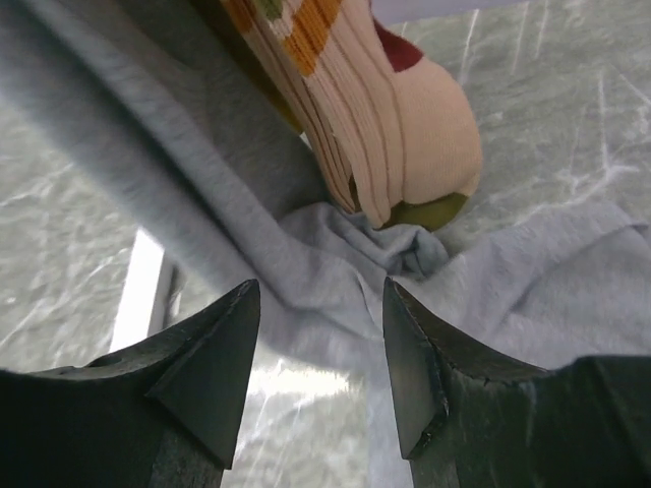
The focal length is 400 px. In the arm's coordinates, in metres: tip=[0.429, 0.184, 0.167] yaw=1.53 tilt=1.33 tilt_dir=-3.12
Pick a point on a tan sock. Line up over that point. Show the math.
Tan sock: pixel (399, 114)
Spot straight below the gripper: (360, 336)
Offset right in the image ≈ 0.036 m
Offset up in the image ≈ 0.081 m
Image right, in the arm's axes = (cos(yaw), sin(yaw)) = (cos(1.53), sin(1.53)) = (0.041, 0.999)
Image up, in the arm's axes = (-sin(yaw), cos(yaw)) = (-0.999, 0.041)
Move = offset right · image right + offset up · image up = 0.036 · (0.041, 0.999) + 0.081 · (-0.999, 0.041) = (-0.079, 0.039) m
Goal = tip + move = (0.429, 0.184) + (-0.079, 0.039) = (0.350, 0.223) m
Distance to move = √((-0.079)² + 0.039²) = 0.088 m
Lined up before the move (within 0.02 m)? 0.088 ≥ 0.02, so no
